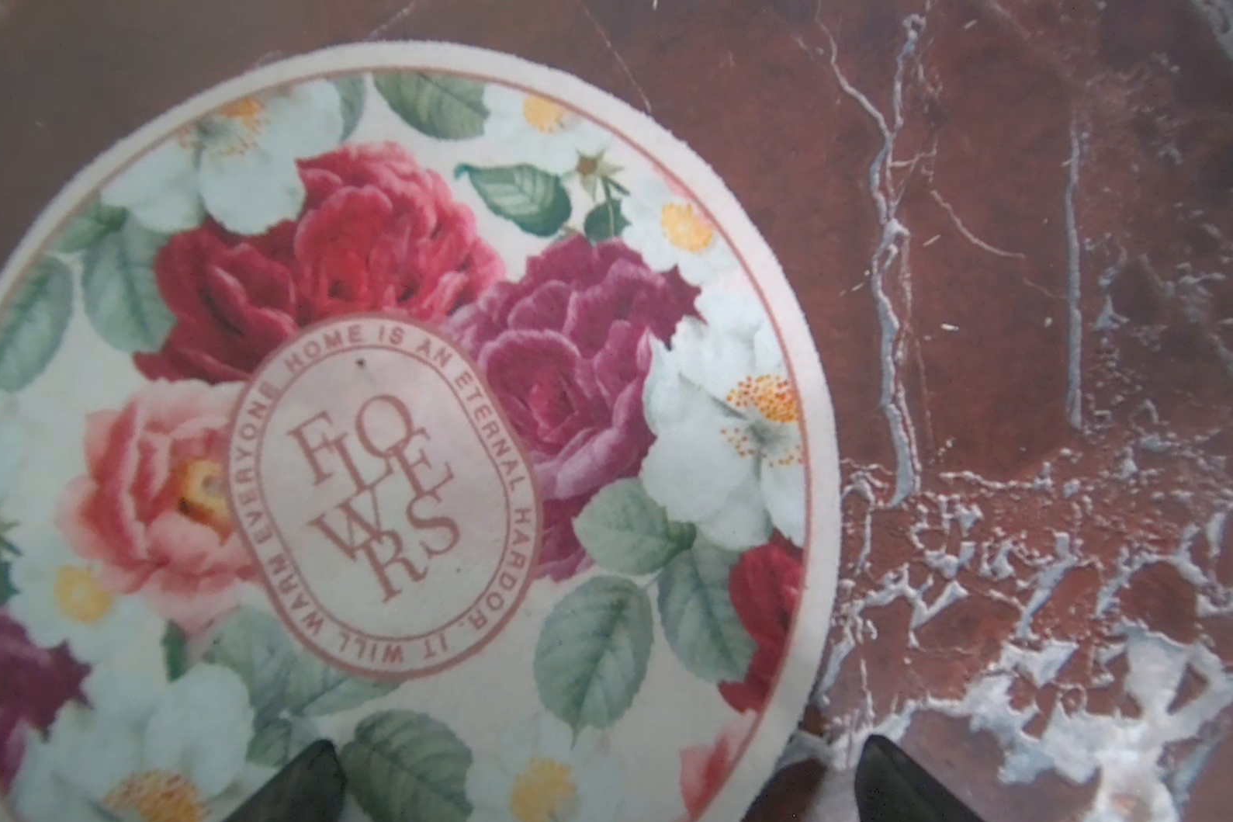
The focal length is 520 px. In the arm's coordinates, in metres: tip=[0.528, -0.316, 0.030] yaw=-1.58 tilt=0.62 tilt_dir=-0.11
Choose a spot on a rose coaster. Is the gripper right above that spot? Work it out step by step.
Rose coaster: at (372, 483)
Going straight down, the gripper lands at: (597, 748)
Gap right in the picture ≈ -0.044 m
Gap up in the picture ≈ 0.048 m
Picture right, in the arm's axes = (cos(yaw), sin(yaw)) = (cos(-1.58), sin(-1.58)) = (-0.009, -1.000)
Picture up, in the arm's axes = (-sin(yaw), cos(yaw)) = (1.000, -0.009)
Move = gap right × picture right + gap up × picture up = -0.044 × (-0.009, -1.000) + 0.048 × (1.000, -0.009) = (0.048, 0.044) m
Goal = tip + move = (0.528, -0.316) + (0.048, 0.044) = (0.576, -0.272) m
Distance to move = √(0.048² + 0.044²) = 0.065 m
Lined up (within 0.02 m)? 0.065 ≥ 0.02, so no
